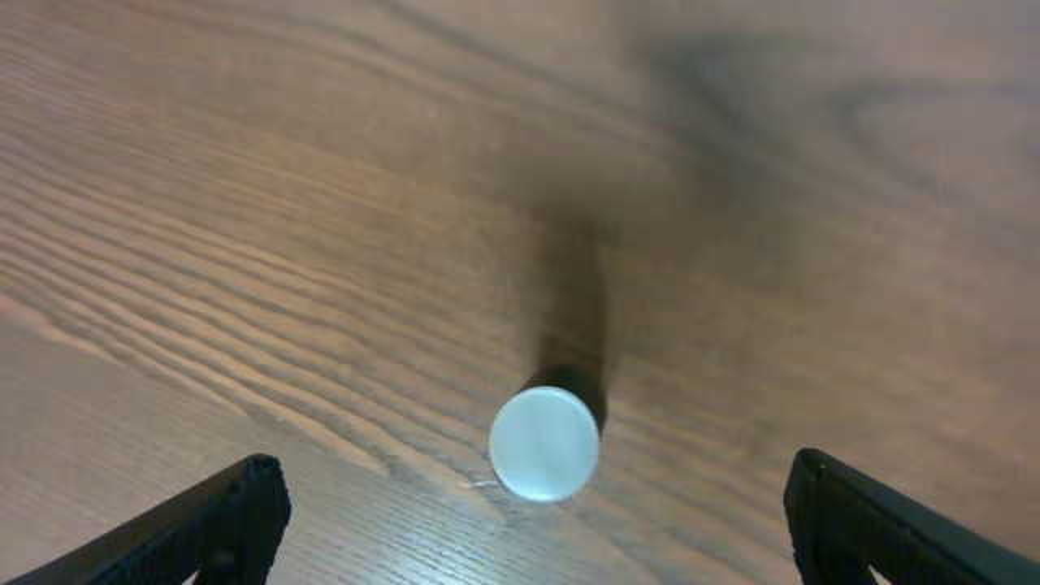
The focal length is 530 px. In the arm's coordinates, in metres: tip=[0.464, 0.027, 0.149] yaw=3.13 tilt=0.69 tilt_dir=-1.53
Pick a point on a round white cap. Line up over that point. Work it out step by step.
Round white cap: at (545, 442)
Spot straight below the gripper: (527, 461)
Gap right in the picture: about 0.004 m
Gap up in the picture: about 0.005 m
Picture right, in the arm's axes = (cos(yaw), sin(yaw)) = (cos(3.13), sin(3.13)) = (-1.000, 0.012)
Picture up, in the arm's axes = (-sin(yaw), cos(yaw)) = (-0.012, -1.000)
Move = gap right * picture right + gap up * picture up = 0.004 * (-1.000, 0.012) + 0.005 * (-0.012, -1.000) = (-0.004, -0.005) m
Goal = tip + move = (0.464, 0.027) + (-0.004, -0.005) = (0.460, 0.022) m
Distance to move = sqrt((-0.004)^2 + (-0.005)^2) = 0.006 m
Lined up before the move (within 0.02 m)? 0.006 < 0.02, so yes
